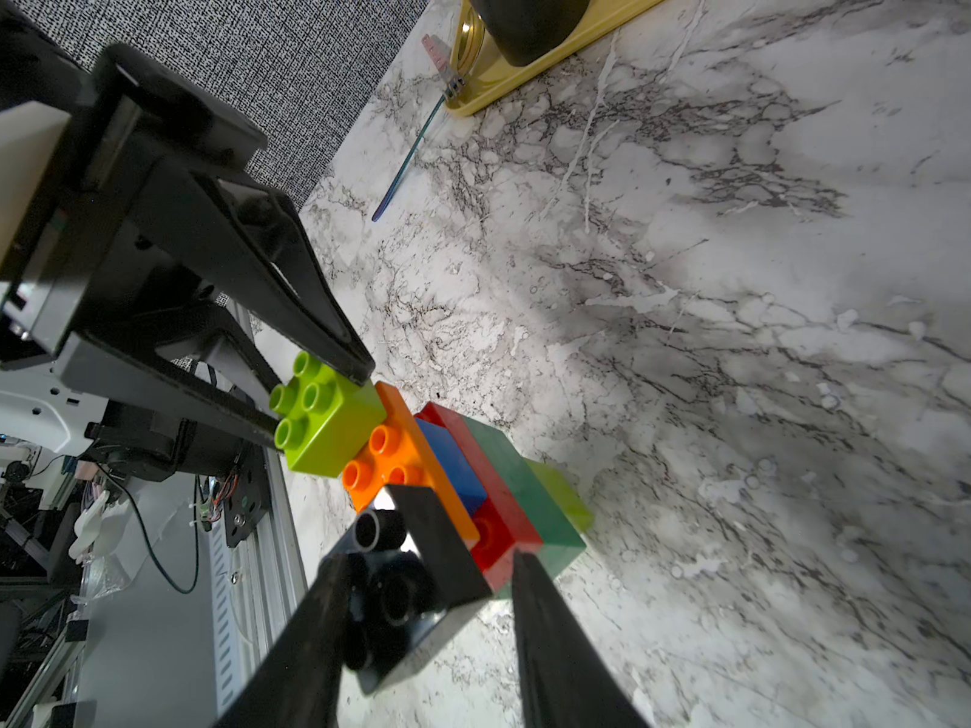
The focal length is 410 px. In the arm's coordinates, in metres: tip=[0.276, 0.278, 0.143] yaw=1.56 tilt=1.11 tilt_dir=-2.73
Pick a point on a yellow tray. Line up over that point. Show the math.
Yellow tray: pixel (494, 77)
Where the gripper would land: (432, 585)
Offset right in the picture ≈ -0.025 m, ignoring height (the point only appears right of the landing spot because of the viewpoint)
Offset up in the picture ≈ 0.377 m
Picture right, in the arm's axes = (cos(yaw), sin(yaw)) = (cos(1.56), sin(1.56)) = (0.011, 1.000)
Picture up, in the arm's axes = (-sin(yaw), cos(yaw)) = (-1.000, 0.011)
Move = offset right × picture right + offset up × picture up = -0.025 × (0.011, 1.000) + 0.377 × (-1.000, 0.011) = (-0.377, -0.021) m
New position = tip + move = (0.276, 0.278) + (-0.377, -0.021) = (-0.101, 0.257) m
Distance to move = √((-0.377)² + (-0.021)²) = 0.378 m
Lined up to begin with (within 0.02 m)? 0.378 ≥ 0.02, so no
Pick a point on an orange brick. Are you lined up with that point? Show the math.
Orange brick: pixel (397, 458)
Where the gripper would land: (432, 585)
Offset right in the picture ≈ -0.025 m
Offset up in the picture ≈ 0.035 m
Picture right, in the arm's axes = (cos(yaw), sin(yaw)) = (cos(1.56), sin(1.56)) = (0.011, 1.000)
Picture up, in the arm's axes = (-sin(yaw), cos(yaw)) = (-1.000, 0.011)
Move = offset right × picture right + offset up × picture up = -0.025 × (0.011, 1.000) + 0.035 × (-1.000, 0.011) = (-0.035, -0.025) m
New position = tip + move = (0.276, 0.278) + (-0.035, -0.025) = (0.241, 0.253) m
Distance to move = √((-0.035)² + (-0.025)²) = 0.043 m
Lined up (within 0.02 m)? 0.043 ≥ 0.02, so no
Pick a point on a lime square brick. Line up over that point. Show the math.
Lime square brick: pixel (332, 411)
Where the gripper would land: (432, 585)
Offset right in the picture ≈ -0.036 m
Offset up in the picture ≈ 0.047 m
Picture right, in the arm's axes = (cos(yaw), sin(yaw)) = (cos(1.56), sin(1.56)) = (0.011, 1.000)
Picture up, in the arm's axes = (-sin(yaw), cos(yaw)) = (-1.000, 0.011)
Move = offset right × picture right + offset up × picture up = -0.036 × (0.011, 1.000) + 0.047 × (-1.000, 0.011) = (-0.047, -0.035) m
New position = tip + move = (0.276, 0.278) + (-0.047, -0.035) = (0.229, 0.243) m
Distance to move = √((-0.047)² + (-0.035)²) = 0.059 m
Lined up to begin with (within 0.02 m)? 0.059 ≥ 0.02, so no
